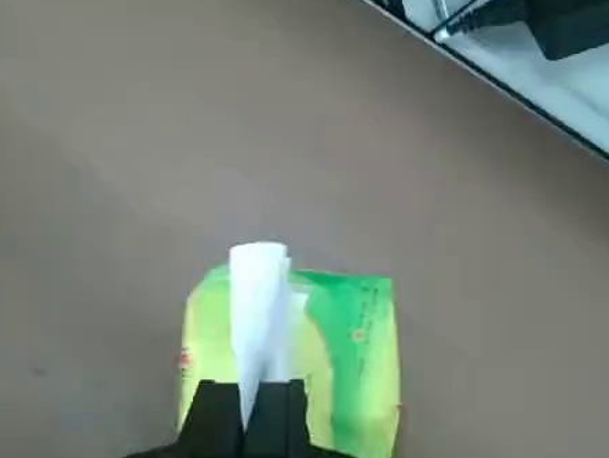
Given the white tissue at 258,306 and pixel 538,196, return the one farther from the camera.
Pixel 538,196 sits farther back.
Given the pack at 352,345 and pixel 387,191, return the one farther from the camera.
Pixel 387,191 sits farther back.
What's the straight distance from the pack at 352,345 over to pixel 161,431?
Estimated: 13.3 centimetres.
Can you tell how far pixel 433,145 is from the camera?
About 34.5 centimetres from the camera.
